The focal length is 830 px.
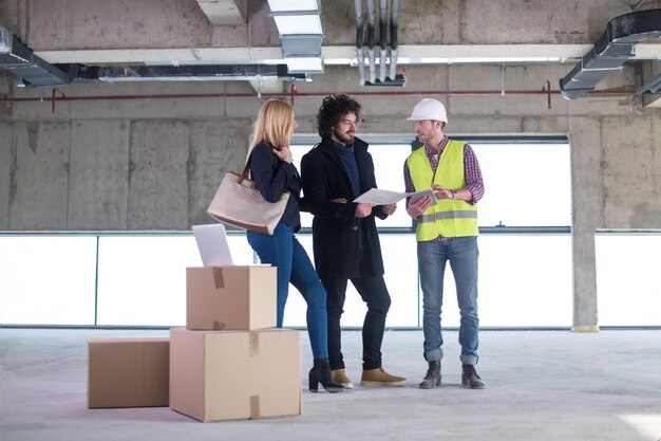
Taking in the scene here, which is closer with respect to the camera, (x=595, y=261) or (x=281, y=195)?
(x=281, y=195)

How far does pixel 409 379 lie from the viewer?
472 cm

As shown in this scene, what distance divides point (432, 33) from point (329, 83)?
326cm

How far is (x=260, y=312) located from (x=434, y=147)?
156cm

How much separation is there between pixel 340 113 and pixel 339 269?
2.62ft

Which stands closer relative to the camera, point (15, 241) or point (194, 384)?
point (194, 384)

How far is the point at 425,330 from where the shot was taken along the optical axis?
434 centimetres

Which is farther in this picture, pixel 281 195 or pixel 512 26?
pixel 512 26

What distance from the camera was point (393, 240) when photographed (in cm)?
1057

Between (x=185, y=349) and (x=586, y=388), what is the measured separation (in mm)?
2145

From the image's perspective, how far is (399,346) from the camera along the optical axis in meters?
7.54

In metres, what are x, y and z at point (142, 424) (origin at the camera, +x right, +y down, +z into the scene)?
(-0.70, 0.76, 3.09)

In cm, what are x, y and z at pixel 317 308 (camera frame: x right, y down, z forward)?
(-6, 41, 387)

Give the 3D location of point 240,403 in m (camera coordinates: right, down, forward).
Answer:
(-0.35, 0.70, 3.17)

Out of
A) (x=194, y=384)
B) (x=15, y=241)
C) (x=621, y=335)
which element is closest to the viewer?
(x=194, y=384)

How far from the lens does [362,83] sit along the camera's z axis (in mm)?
9133

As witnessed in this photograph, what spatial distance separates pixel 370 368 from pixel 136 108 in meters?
7.31

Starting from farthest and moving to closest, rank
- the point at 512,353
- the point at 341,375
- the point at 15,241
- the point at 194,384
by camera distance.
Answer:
the point at 15,241 → the point at 512,353 → the point at 341,375 → the point at 194,384

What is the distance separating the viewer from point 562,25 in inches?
291

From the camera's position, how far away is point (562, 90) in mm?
9047

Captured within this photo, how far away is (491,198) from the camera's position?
10641 mm

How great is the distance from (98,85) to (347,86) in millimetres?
3267

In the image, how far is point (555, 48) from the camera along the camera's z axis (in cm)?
748
